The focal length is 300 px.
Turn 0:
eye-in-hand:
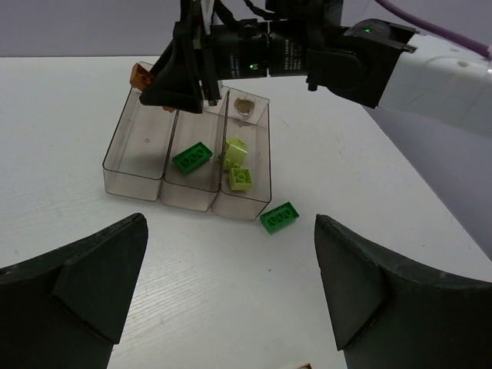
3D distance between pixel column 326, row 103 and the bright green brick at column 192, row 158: 411mm
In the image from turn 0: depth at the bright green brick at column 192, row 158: 503mm
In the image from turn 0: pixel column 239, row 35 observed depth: 303mm
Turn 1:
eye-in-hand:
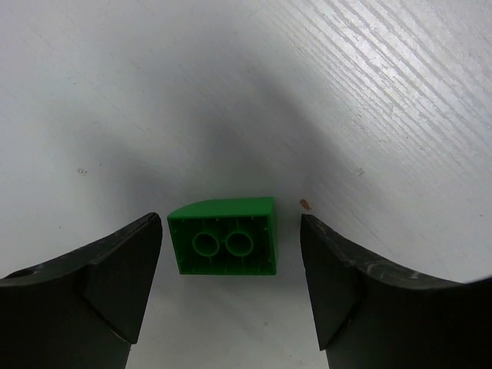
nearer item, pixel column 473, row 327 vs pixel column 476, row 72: Pixel column 473, row 327
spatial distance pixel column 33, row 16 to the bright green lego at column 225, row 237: 137mm
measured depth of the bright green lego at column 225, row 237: 141mm
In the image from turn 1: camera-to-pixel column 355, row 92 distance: 126mm
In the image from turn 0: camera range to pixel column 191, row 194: 425mm
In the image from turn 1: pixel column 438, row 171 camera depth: 131mm
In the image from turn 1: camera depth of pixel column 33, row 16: 140mm
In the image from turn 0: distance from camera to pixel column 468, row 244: 627mm
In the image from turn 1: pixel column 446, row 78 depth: 119mm
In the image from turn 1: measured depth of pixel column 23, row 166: 170mm
